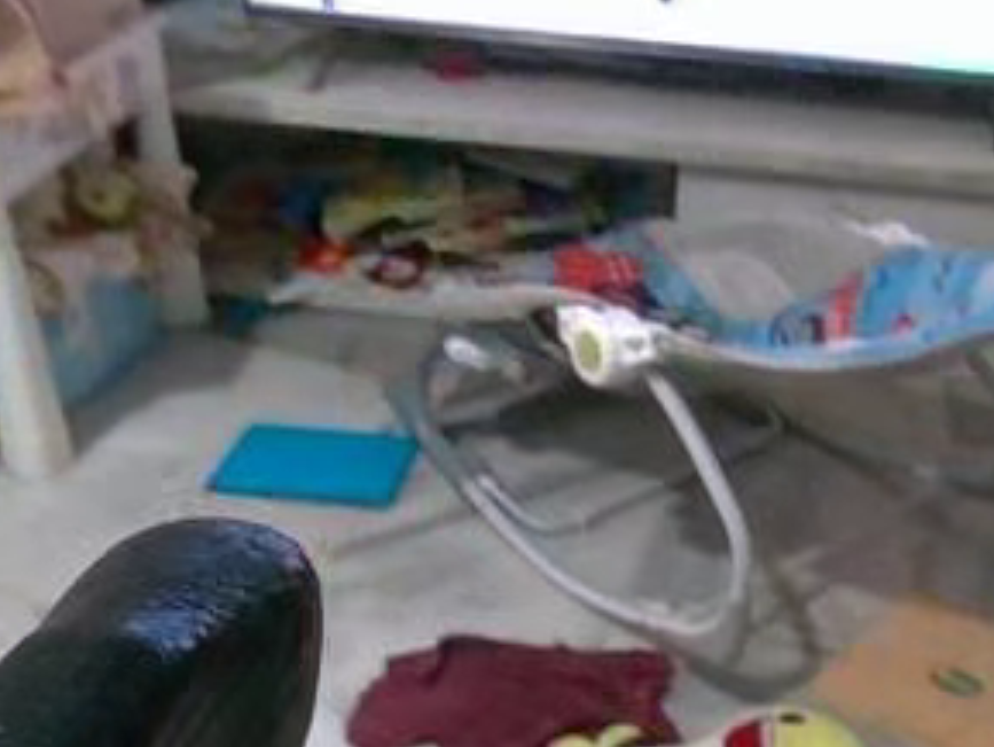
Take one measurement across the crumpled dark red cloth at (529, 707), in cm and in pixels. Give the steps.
Physical size ~ 27.2 cm
Edge pixels: (361, 694), (670, 718)
Size in the image = sqrt((670 - 361)**2 + (718 - 694)**2) = 310 px
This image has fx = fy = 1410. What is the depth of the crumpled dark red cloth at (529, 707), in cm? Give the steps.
Distance = focal length * physical size / size in the image = 1410 * 27.2 / 310 = 123.7 cm
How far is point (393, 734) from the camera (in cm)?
120.0
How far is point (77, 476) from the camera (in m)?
1.525
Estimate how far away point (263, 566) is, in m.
0.096
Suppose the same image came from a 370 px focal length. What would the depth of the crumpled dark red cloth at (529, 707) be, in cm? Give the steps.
Distance = focal length * physical size / size in the image = 370 * 27.2 / 310 = 32.5 cm
